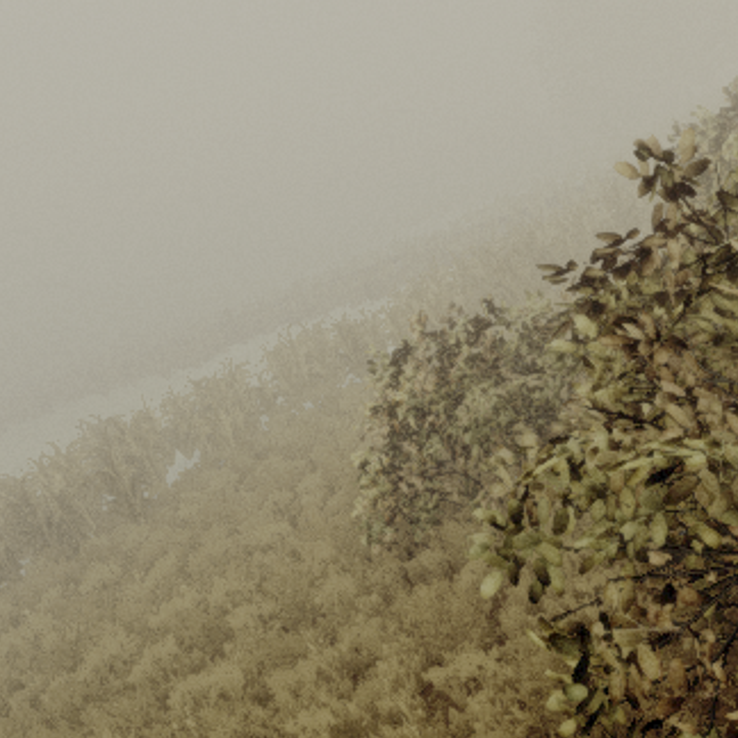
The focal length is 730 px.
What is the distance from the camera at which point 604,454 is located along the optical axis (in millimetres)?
3629

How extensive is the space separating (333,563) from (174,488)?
7607 millimetres

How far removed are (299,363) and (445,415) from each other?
10.9 meters

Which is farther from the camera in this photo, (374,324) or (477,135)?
(477,135)

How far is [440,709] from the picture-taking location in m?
6.72

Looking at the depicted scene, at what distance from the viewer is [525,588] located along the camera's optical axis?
712 cm

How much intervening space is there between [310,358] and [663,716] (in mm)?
16867

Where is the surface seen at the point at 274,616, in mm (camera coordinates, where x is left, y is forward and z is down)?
(1069, 9717, 2984)

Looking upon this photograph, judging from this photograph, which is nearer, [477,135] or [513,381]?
[513,381]

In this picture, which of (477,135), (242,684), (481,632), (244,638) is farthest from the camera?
(477,135)

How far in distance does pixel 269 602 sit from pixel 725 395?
6.61m

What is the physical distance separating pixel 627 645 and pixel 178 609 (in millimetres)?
7784

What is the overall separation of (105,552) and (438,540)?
822 cm

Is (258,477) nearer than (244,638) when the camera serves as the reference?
No

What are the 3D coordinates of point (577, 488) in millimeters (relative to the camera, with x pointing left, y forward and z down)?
(-1191, 4062, 654)

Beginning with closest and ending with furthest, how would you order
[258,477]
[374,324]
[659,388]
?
[659,388]
[258,477]
[374,324]

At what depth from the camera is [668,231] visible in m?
3.74

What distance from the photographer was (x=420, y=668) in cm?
706

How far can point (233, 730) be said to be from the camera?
7336 millimetres

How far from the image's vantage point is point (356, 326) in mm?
18586
